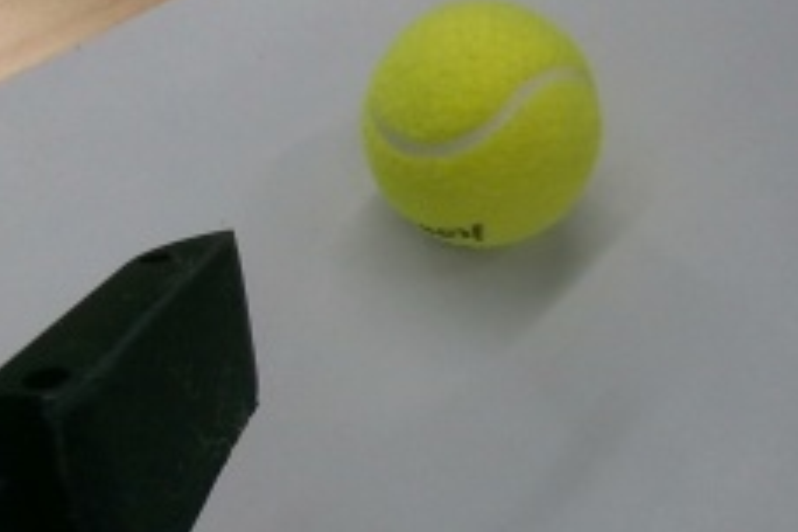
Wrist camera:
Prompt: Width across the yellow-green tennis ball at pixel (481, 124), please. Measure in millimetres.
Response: I'd put it at 60 millimetres.

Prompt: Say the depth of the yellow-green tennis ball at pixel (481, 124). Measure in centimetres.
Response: Maybe 18.2 centimetres.

